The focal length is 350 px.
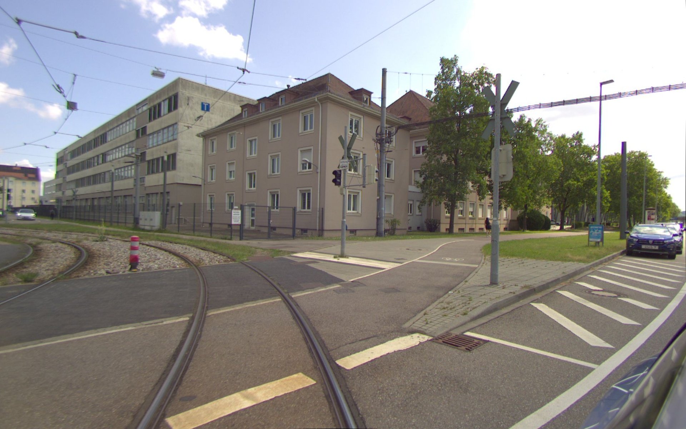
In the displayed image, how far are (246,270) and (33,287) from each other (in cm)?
423

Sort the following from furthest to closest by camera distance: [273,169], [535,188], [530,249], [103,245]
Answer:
[535,188]
[273,169]
[530,249]
[103,245]

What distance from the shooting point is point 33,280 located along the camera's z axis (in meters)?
7.13

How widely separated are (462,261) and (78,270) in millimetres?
10863

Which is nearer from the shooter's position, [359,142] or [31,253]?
[31,253]

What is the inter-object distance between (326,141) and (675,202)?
91024 mm

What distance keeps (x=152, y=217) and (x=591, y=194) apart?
200 ft

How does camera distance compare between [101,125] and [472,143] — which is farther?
[101,125]

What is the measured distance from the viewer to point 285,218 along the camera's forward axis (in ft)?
95.3

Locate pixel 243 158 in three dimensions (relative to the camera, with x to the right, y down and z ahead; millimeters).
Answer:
(-9024, -4720, 33798)

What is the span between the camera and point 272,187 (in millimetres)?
30458

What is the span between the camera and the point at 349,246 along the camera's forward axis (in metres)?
16.0

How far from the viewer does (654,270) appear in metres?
11.5

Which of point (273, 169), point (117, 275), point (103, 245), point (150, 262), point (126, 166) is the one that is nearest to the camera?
point (117, 275)

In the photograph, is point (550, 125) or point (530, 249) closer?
point (530, 249)

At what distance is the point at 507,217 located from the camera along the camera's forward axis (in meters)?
57.9

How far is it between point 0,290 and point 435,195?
3292 cm

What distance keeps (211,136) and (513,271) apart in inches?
1395

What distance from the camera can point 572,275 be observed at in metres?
9.32

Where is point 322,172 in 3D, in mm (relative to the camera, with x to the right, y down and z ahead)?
(-1202, -2710, 26187)

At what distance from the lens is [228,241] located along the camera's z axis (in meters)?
17.3

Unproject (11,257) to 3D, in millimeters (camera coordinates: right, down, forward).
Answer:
(-9512, 1309, 10320)

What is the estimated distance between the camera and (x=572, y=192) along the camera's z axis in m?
58.1
